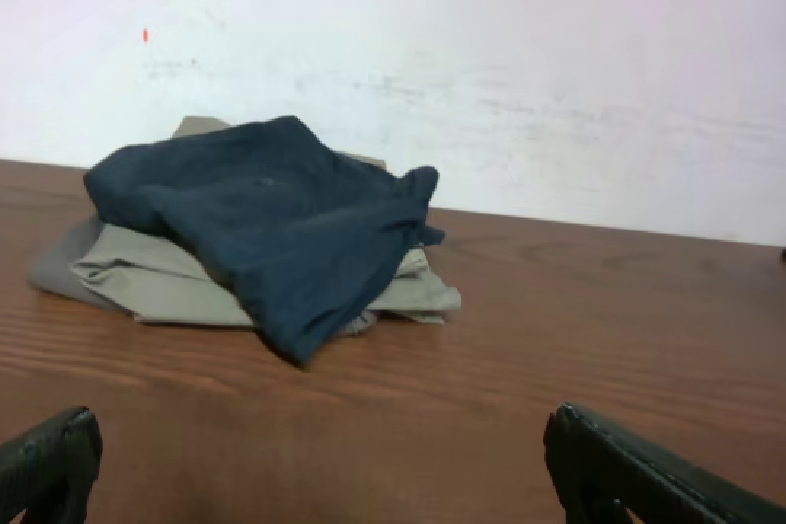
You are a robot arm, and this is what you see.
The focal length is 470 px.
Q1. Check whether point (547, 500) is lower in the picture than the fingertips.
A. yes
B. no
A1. A. yes

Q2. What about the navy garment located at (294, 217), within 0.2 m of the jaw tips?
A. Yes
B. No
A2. B. No

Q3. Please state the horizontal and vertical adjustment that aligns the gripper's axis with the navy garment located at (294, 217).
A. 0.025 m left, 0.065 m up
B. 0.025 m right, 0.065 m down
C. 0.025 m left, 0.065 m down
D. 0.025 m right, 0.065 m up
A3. C. 0.025 m left, 0.065 m down

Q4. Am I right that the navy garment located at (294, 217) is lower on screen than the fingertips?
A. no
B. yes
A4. A. no

